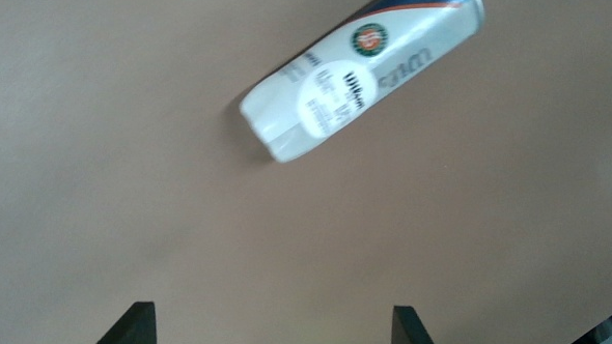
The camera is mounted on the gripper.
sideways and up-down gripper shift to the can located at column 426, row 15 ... right by 112mm, then up by 176mm
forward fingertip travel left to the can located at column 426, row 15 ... 172mm
